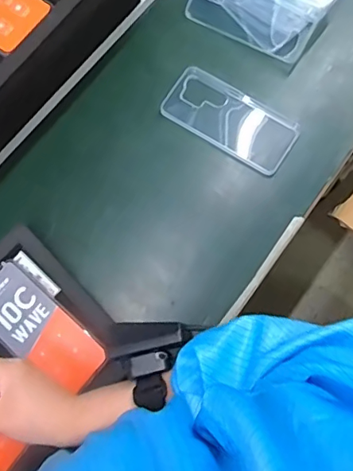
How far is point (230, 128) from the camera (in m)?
0.662
